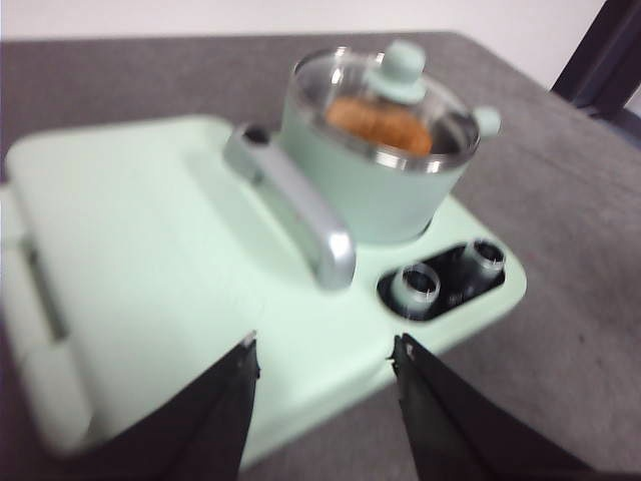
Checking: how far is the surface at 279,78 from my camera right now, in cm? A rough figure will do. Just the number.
64
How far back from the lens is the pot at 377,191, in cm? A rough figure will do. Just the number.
33
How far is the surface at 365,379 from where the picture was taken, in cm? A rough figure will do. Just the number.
27
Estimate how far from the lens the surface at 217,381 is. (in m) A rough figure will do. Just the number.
0.09
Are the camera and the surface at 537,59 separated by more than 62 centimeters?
yes
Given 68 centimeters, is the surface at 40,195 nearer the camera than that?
yes
